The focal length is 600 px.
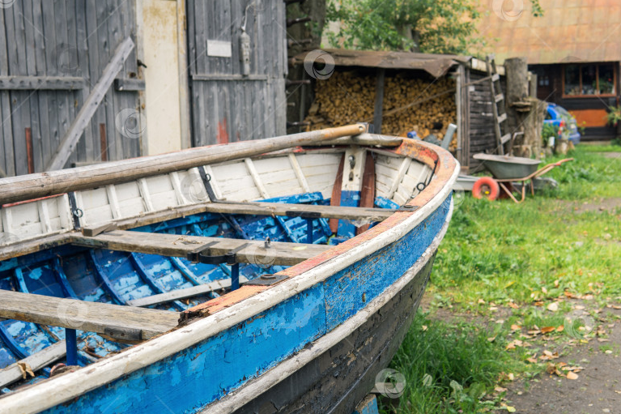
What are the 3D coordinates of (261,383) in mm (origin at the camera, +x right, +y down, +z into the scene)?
(-175, 625, 2128)

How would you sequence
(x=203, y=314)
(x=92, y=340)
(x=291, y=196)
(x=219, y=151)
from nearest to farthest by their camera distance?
(x=203, y=314) < (x=92, y=340) < (x=219, y=151) < (x=291, y=196)

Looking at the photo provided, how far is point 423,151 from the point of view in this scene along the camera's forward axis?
5660mm

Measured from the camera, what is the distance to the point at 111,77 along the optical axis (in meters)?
6.93

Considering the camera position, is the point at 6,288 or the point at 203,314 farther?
the point at 6,288

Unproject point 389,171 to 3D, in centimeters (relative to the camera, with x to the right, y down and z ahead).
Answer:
(80, -36, 603)

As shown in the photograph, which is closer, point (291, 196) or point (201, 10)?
point (291, 196)

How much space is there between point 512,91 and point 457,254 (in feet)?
25.7

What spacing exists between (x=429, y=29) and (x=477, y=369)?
15.9 m

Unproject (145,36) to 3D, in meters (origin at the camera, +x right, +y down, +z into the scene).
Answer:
(-2.09, -2.17, 7.58)

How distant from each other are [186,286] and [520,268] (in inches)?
139

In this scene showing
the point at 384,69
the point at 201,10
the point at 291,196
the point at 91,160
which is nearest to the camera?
the point at 291,196

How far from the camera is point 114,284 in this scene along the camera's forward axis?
3.80 meters

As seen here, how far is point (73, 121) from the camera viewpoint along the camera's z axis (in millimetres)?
6666

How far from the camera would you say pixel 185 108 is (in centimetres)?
822

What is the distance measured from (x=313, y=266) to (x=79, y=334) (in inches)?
62.4

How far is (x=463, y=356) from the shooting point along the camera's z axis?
4.04 m

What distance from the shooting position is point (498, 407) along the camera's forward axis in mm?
3706

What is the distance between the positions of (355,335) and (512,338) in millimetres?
2274

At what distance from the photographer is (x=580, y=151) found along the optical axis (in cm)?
1734

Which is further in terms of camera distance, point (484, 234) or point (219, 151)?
point (484, 234)

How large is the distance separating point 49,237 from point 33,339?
68cm

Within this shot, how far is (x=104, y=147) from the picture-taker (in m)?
7.01
